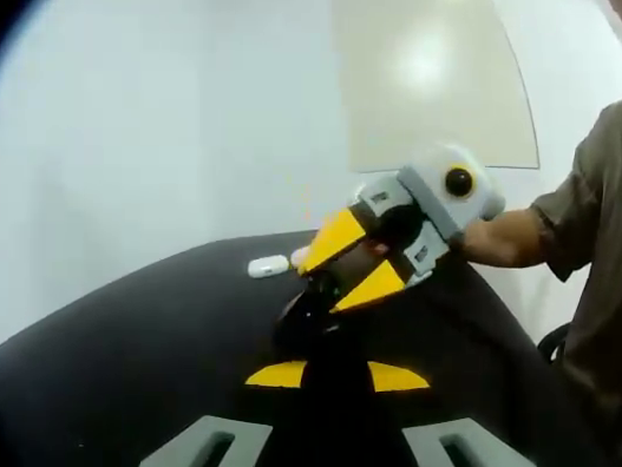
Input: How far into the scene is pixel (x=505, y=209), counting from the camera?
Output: About 56 centimetres.
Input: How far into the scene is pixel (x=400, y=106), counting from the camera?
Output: About 59 centimetres.
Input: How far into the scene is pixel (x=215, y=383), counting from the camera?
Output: About 13 centimetres.
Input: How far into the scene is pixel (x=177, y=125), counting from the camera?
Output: About 66 centimetres.
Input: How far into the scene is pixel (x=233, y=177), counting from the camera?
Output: About 76 centimetres.
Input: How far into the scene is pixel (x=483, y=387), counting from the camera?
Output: About 9 centimetres.
